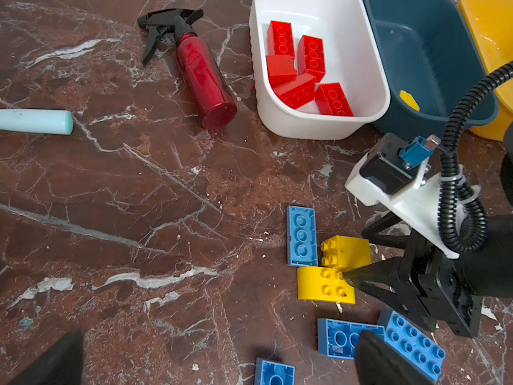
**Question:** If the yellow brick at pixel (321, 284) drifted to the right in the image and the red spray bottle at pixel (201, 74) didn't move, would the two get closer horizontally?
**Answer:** no

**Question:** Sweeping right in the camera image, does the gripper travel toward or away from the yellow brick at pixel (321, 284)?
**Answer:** toward

